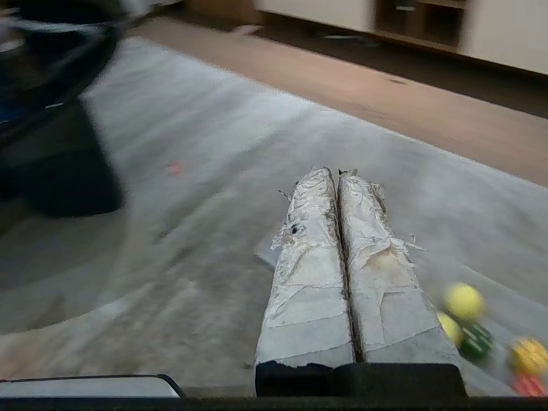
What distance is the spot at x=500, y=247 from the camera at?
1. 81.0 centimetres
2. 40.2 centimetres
1. 81.0 centimetres
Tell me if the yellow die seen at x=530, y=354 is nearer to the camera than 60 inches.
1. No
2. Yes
2. Yes
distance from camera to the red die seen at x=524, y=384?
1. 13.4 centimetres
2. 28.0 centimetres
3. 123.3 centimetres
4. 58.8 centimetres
4. 58.8 centimetres
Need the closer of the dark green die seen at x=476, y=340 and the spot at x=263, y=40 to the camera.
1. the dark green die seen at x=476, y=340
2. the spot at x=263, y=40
1. the dark green die seen at x=476, y=340
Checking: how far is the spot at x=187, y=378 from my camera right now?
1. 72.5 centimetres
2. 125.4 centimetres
1. 72.5 centimetres
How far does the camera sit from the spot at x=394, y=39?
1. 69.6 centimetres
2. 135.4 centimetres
2. 135.4 centimetres
